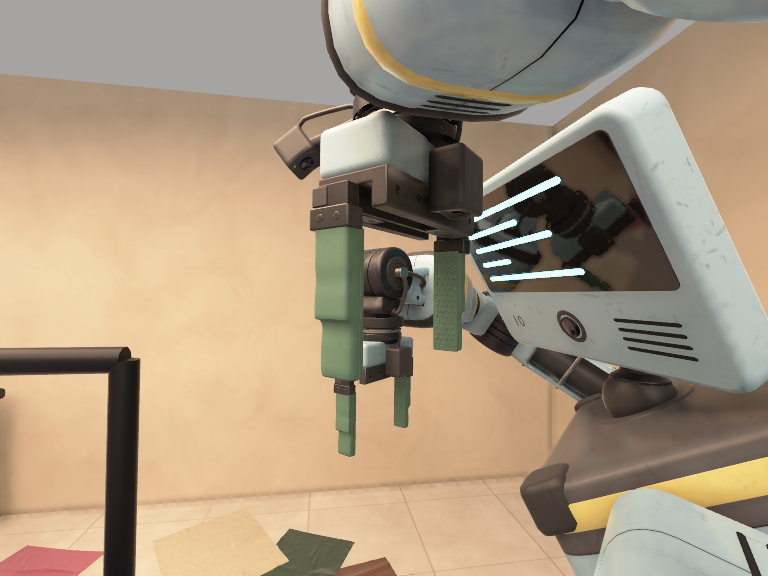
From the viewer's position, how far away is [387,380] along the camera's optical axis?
2.542 meters

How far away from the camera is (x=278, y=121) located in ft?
8.043

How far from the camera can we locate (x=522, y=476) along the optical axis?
2694 mm

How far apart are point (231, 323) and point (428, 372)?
53.64 inches

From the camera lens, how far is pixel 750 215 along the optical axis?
4.865 feet

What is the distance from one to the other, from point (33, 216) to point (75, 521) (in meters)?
1.794

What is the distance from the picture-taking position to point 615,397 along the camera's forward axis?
1.304 feet

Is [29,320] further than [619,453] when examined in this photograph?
Yes

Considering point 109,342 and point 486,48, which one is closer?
point 486,48

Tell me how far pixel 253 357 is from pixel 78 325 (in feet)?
3.413

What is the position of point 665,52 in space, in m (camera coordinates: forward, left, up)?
(1.865, -1.422, 1.190)

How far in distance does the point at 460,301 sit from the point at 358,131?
145mm

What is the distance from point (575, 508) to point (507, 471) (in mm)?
2752

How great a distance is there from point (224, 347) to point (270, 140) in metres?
1.387

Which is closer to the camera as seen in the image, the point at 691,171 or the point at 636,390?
the point at 691,171

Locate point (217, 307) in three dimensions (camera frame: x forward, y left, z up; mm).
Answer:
(2369, 1069, -125)

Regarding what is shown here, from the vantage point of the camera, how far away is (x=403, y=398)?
535mm

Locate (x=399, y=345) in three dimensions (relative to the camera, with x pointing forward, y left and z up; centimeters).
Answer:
(47.4, -2.0, -7.4)

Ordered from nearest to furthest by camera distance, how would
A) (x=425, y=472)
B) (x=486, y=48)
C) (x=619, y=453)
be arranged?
1. (x=486, y=48)
2. (x=619, y=453)
3. (x=425, y=472)

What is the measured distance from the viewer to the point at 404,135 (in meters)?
0.188

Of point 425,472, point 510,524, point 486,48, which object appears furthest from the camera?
point 425,472

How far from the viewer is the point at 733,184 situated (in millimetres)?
1546

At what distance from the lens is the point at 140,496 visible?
2.276 meters
